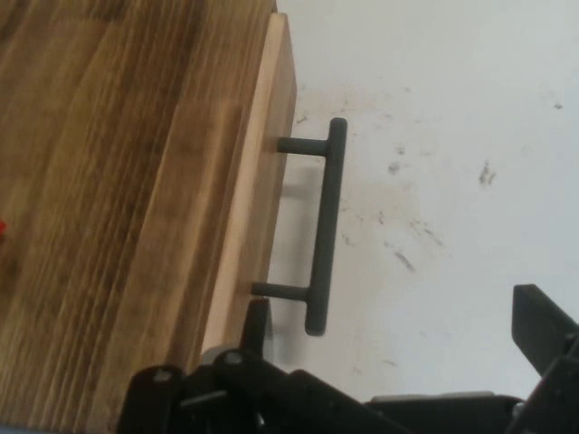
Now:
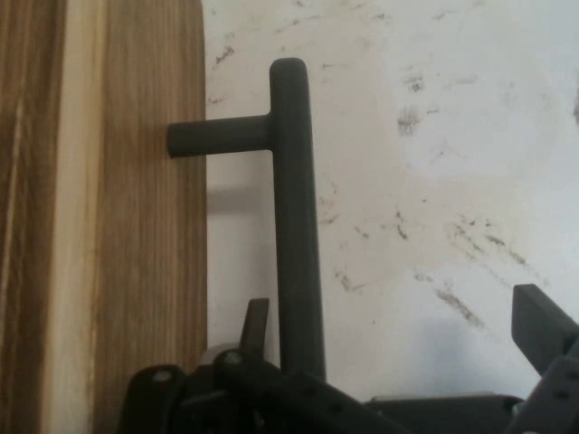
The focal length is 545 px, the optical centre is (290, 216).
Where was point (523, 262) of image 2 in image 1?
[440, 244]
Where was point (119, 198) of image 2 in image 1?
[264, 153]
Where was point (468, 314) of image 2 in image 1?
[408, 265]
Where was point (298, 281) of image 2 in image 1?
[328, 211]
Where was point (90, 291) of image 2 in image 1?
[254, 178]
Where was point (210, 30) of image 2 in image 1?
[296, 106]
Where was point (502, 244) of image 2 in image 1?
[431, 234]
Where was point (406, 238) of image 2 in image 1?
[383, 224]
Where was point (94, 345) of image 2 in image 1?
[252, 197]
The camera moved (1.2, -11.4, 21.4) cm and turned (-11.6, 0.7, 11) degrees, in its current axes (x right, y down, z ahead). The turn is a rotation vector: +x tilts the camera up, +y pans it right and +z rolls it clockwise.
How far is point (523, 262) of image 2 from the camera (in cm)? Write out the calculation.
Same point in image 1: (440, 244)
Lens distortion: small
With the camera's turn undone = (440, 244) rotated by (11.6, -0.7, -11) degrees = (427, 105)
Disparity in y = 105 - 262 = -157 px
Pixels from centre = 105 - 216 = -111 px
Depth = (focal length · move down - pixels from centre · move ahead) / disparity = (545 · (-11.4) - (-111) · 21.4) / (-157) = (-6213 - (-2375.4)) / (-157) = -3837.6 / (-157) = 24.4 cm
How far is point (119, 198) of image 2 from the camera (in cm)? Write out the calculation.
Same point in image 1: (264, 153)
Lens distortion: small
With the camera's turn undone = (264, 153) rotated by (11.6, -0.7, -11) degrees = (233, 45)
Disparity in y = 45 - 198 = -153 px
Pixels from centre = 45 - 216 = -171 px
Depth = (focal length · move down - pixels from centre · move ahead) / disparity = (545 · (-11.4) - (-171) · 21.4) / (-153) = (-6213 - (-3659.4)) / (-153) = -2553.6 / (-153) = 16.7 cm
